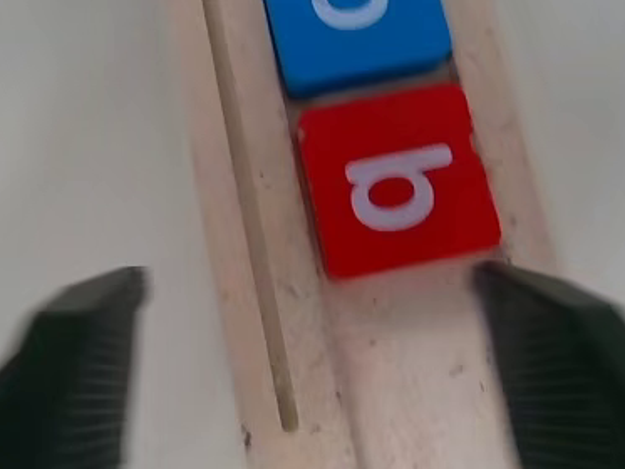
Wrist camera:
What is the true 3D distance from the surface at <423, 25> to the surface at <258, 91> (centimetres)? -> 3.2
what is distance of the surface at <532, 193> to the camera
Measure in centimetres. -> 12.0
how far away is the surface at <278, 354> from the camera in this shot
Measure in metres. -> 0.113
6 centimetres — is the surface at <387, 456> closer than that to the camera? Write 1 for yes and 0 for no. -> 0
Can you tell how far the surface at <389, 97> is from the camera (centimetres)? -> 11.6
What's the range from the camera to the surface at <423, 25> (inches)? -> 4.7
